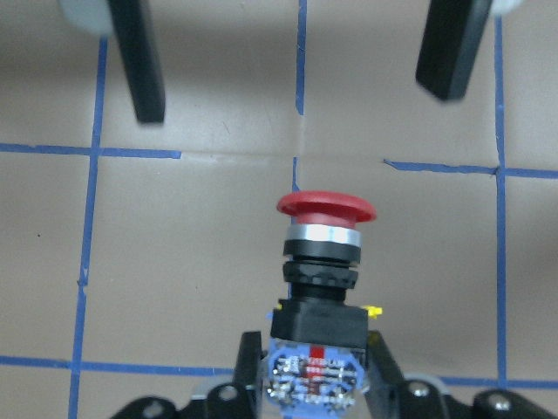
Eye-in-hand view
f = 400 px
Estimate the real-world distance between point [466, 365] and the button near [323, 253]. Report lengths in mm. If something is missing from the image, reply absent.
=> roughly 388 mm
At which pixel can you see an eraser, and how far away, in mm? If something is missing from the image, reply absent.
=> absent
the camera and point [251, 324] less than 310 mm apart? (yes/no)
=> no
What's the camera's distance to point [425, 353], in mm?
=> roughly 451 mm
